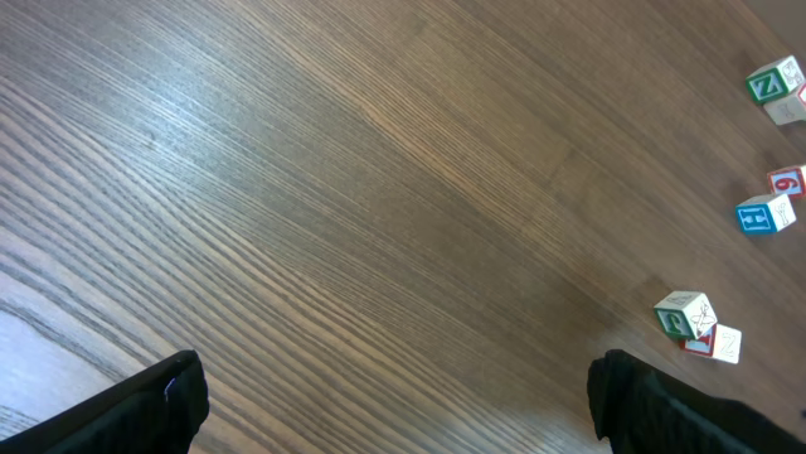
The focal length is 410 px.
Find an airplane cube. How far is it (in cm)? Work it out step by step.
Location: (684, 310)
Endpoints: (673, 291), (697, 338)
Apparent span = sqrt((697 - 673)^2 + (338 - 291)^2) = 53 px
Actual span ≈ 4.6 cm
Depth = focal length * actual span / apparent span = 410 * 4.6 / 53 = 35.6 cm
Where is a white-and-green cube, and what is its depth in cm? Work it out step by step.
Location: (776, 80)
Endpoints: (767, 65), (783, 96)
Apparent span = sqrt((783 - 767)^2 + (96 - 65)^2) = 35 px
Actual span ≈ 3.6 cm
Depth = focal length * actual span / apparent span = 410 * 3.6 / 35 = 42.2 cm
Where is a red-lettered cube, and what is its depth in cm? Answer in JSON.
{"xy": [785, 178], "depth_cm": 41.7}
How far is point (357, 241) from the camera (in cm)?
29.7
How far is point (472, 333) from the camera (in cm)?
31.6
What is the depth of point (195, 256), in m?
0.27
